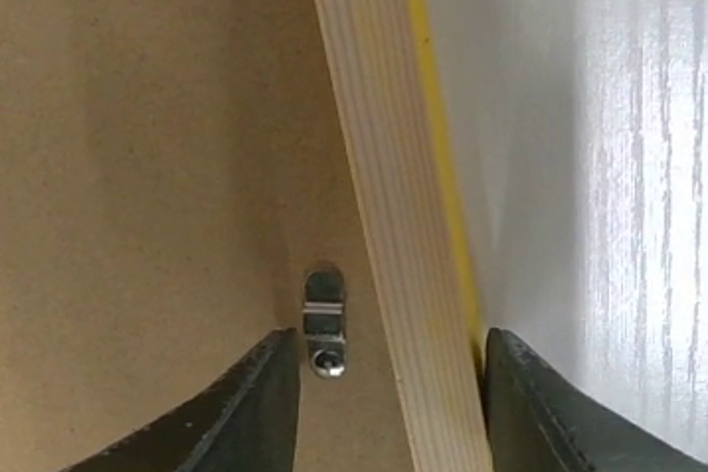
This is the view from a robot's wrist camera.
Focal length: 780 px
Query: Distance of the small metal clip from the gripper fingertips?
Result: I'd put it at 1.8 cm.
